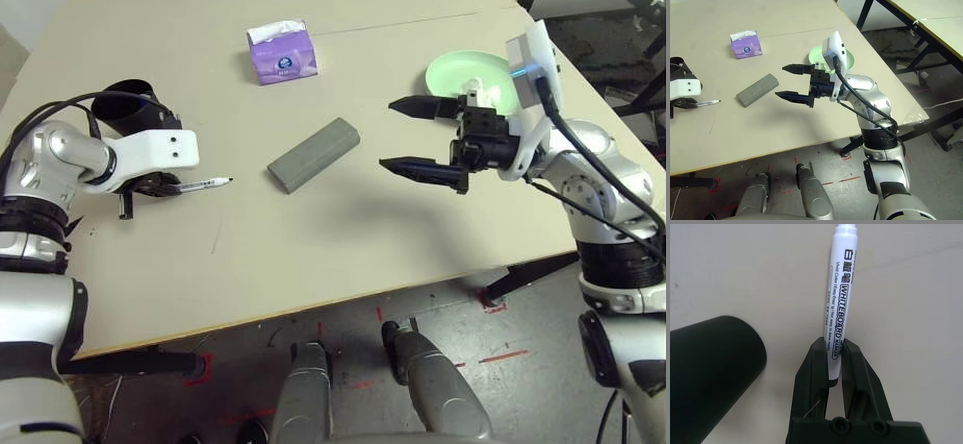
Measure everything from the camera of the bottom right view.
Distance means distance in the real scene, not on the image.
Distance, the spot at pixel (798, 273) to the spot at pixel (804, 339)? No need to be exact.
Approximately 48mm.

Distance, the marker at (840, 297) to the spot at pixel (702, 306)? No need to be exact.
Approximately 124mm.

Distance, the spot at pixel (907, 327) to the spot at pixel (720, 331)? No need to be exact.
Approximately 126mm.

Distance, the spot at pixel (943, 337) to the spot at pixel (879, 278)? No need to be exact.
Approximately 55mm.

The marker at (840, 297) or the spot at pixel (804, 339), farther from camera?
I think the spot at pixel (804, 339).

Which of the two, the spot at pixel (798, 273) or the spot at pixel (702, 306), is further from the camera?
It's the spot at pixel (702, 306).

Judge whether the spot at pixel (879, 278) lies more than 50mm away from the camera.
Yes.

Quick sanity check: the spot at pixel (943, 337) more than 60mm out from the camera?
Yes.

